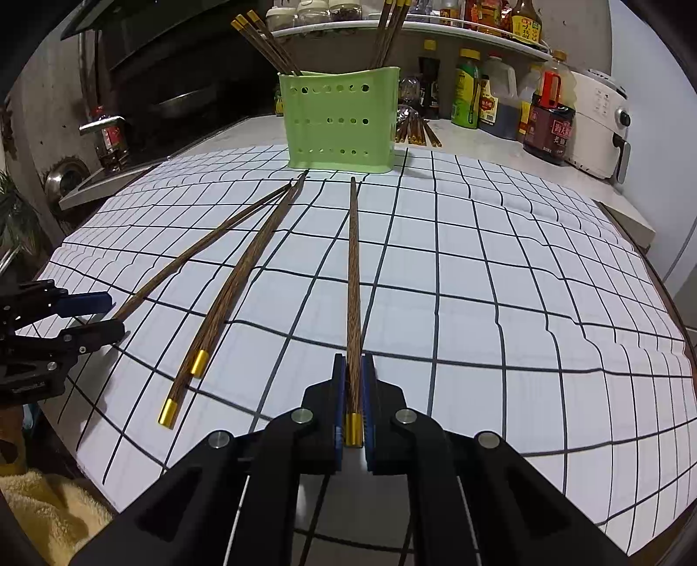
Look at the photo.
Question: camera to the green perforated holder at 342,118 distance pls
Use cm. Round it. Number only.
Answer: 26

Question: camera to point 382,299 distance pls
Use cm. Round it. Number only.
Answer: 16

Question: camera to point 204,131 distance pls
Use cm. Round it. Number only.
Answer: 61

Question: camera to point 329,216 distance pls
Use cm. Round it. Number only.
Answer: 23

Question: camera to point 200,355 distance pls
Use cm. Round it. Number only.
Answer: 13

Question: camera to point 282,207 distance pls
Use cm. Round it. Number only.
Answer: 24

